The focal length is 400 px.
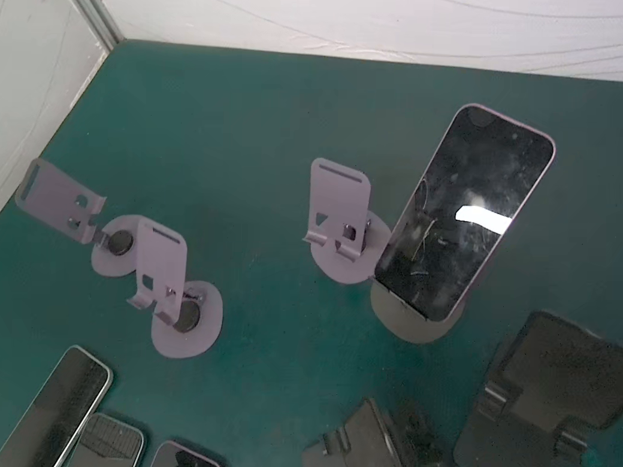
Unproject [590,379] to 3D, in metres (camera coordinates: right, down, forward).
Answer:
(0.167, 0.084, 0.251)

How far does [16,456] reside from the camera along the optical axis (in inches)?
15.00

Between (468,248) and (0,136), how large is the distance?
670 mm

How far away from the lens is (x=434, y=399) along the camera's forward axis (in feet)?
1.16

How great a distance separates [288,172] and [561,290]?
307 millimetres

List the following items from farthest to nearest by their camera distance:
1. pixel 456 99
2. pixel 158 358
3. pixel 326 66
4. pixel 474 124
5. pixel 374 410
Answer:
pixel 326 66
pixel 456 99
pixel 158 358
pixel 474 124
pixel 374 410

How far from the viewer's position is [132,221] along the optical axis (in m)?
0.51

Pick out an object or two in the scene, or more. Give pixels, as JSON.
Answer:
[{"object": "phone stand", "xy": [420, 321]}]

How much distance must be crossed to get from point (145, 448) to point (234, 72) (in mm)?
494

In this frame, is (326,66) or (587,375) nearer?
(587,375)

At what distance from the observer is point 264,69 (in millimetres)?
609

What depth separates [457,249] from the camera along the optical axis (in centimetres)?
31.0

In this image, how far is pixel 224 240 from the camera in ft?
1.55

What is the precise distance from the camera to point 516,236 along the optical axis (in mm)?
415

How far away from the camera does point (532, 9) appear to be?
0.47 meters

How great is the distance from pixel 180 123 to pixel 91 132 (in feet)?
0.51

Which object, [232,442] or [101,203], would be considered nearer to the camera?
[232,442]

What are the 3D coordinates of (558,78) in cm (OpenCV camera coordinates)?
(28.4, -16.6, 50.3)
